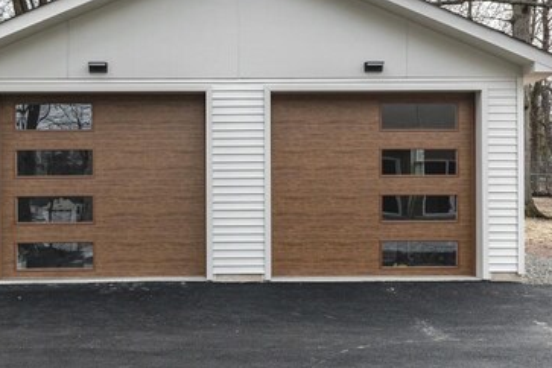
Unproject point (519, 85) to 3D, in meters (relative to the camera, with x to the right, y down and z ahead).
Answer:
(2.96, -1.20, 7.83)

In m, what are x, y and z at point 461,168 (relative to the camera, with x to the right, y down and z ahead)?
(2.30, -0.20, 7.96)

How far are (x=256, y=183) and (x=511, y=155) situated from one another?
3.15m

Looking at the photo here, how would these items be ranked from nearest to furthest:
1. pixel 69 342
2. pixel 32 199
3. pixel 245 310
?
pixel 69 342
pixel 245 310
pixel 32 199

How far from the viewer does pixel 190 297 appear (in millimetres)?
6856

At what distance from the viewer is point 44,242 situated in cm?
764

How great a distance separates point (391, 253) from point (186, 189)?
8.81ft

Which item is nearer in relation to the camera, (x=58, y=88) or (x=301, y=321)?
(x=301, y=321)

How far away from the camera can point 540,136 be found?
99.7ft

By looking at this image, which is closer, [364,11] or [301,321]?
[301,321]

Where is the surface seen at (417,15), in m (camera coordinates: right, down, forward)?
(1.68, -2.00, 7.53)

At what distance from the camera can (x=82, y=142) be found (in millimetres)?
7615

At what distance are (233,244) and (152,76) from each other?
7.42ft

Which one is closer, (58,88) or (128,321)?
(128,321)

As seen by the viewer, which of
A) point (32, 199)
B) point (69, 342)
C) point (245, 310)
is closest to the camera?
point (69, 342)

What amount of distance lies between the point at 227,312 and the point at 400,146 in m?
3.15

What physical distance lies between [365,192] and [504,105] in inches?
78.2

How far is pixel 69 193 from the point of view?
7.59 meters

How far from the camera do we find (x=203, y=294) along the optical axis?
23.0 ft

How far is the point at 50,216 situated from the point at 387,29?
186 inches

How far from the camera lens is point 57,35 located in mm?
7385

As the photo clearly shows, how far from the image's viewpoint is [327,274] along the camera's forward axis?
25.9ft

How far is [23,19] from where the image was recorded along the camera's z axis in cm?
705
